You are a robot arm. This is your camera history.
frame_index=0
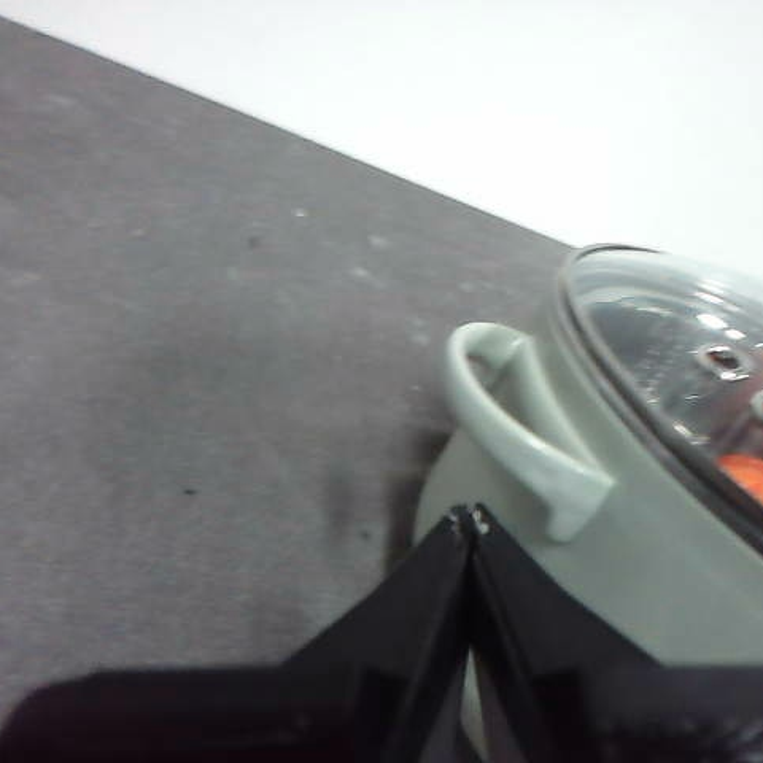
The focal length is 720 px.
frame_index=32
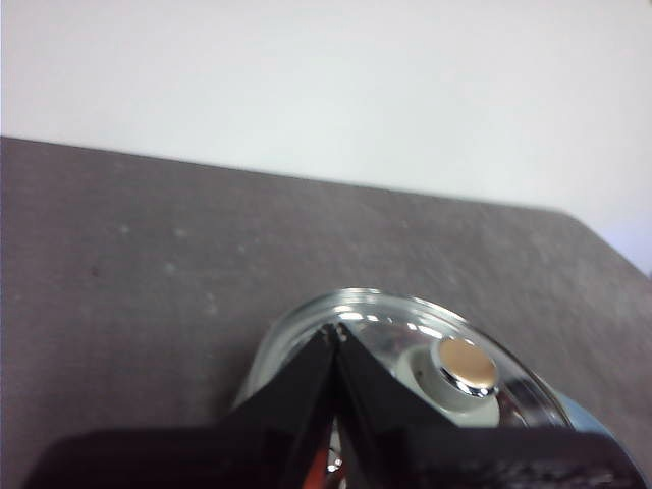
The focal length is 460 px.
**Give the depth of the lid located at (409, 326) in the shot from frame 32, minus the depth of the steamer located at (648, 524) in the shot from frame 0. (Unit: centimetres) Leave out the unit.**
21.3

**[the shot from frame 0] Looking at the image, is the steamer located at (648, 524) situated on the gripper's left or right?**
right

